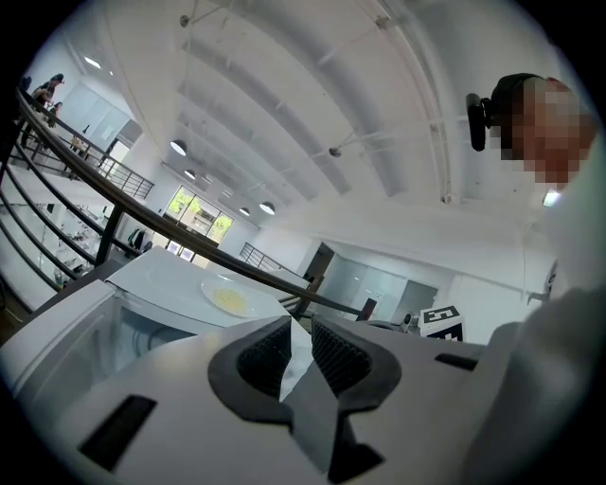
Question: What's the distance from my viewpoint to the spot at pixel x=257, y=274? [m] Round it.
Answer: Around 0.9 m.

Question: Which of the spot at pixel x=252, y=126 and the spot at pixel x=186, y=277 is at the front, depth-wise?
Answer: The spot at pixel x=186, y=277.

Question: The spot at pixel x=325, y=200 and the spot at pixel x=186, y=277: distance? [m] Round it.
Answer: Around 4.7 m.

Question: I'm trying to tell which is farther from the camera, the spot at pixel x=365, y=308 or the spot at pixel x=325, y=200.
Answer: The spot at pixel x=325, y=200.

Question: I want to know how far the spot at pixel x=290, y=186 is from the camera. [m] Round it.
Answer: Around 4.7 m.

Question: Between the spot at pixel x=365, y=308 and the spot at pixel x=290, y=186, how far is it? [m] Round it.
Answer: Around 4.2 m.

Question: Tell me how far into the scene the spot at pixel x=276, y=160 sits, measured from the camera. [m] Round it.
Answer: Around 3.9 m.

